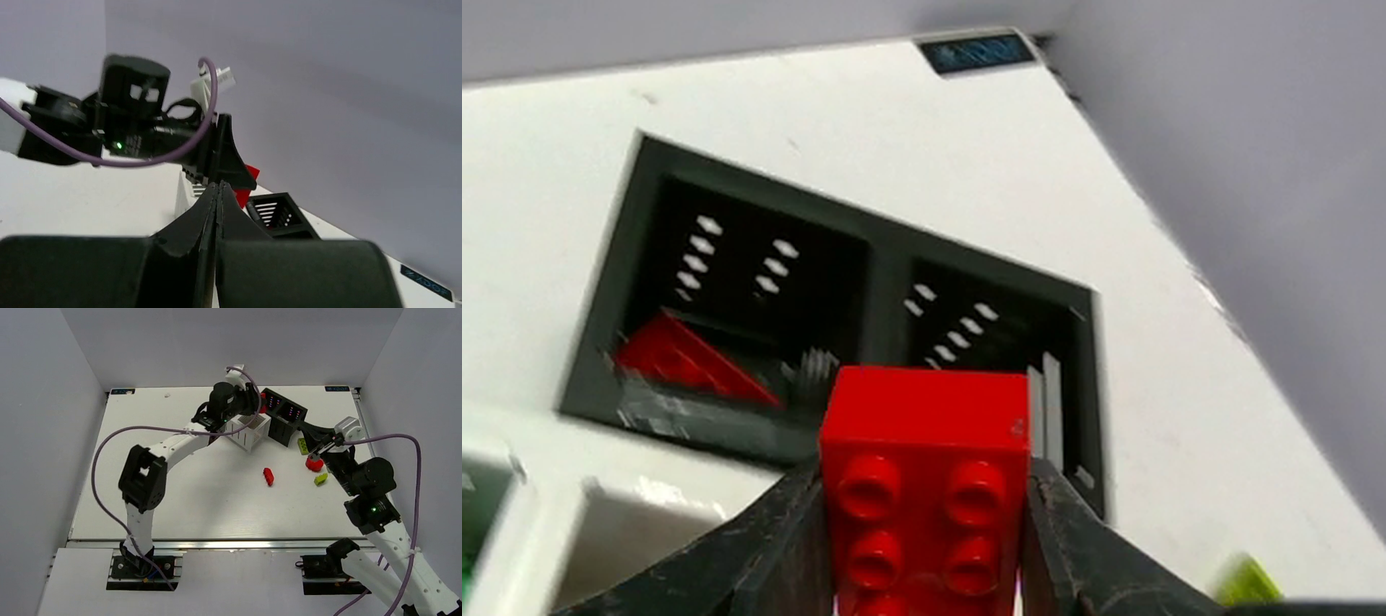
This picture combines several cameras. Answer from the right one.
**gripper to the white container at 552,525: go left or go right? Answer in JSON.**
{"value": "left"}

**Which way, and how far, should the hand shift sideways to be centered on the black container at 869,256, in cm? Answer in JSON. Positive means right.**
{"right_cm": -2.9}

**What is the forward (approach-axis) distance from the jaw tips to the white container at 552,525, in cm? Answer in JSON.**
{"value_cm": 1.9}

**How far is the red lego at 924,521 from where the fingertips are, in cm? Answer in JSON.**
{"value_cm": 2.2}

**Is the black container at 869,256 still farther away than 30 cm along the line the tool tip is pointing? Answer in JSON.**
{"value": false}

